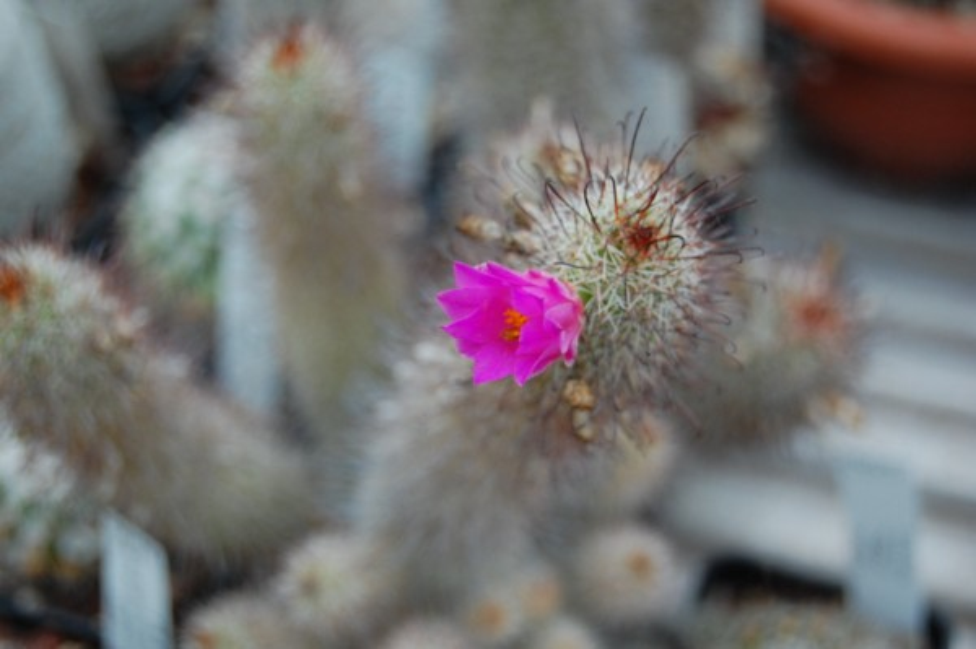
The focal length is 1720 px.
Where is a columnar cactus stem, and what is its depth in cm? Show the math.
Position in the image: (321, 226)
Opposite edges: (296, 26), (340, 514)
Size in pixels = √((340 - 296)² + (514 - 26)²) = 490 px
True size ≈ 13.0 cm
Depth = focal length · true size / size in pixels = 1720 · 13.0 / 490 = 45.6 cm
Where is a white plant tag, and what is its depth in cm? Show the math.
Position in the image: (246, 317)
Opposite edges: (241, 205), (252, 409)
Size in pixels = √((252 - 241)² + (409 - 205)²) = 204 px
True size ≈ 6.2 cm
Depth = focal length · true size / size in pixels = 1720 · 6.2 / 204 = 52.3 cm
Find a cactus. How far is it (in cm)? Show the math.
Position in the image: (558, 405)
Opposite edges: (405, 568), (672, 178)
Size in pixels = √((672 - 405)² + (568 - 178)²) = 473 px
True size ≈ 9.8 cm
Depth = focal length · true size / size in pixels = 1720 · 9.8 / 473 = 35.6 cm
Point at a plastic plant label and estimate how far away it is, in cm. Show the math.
Position in the image: (882, 542)
Opposite edges: (871, 459), (893, 630)
Size in pixels = √((893 - 871)² + (630 - 459)²) = 172 px
True size ≈ 4.6 cm
Depth = focal length · true size / size in pixels = 1720 · 4.6 / 172 = 46.0 cm
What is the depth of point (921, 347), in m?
0.620
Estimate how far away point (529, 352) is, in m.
0.304
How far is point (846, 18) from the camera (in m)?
0.687
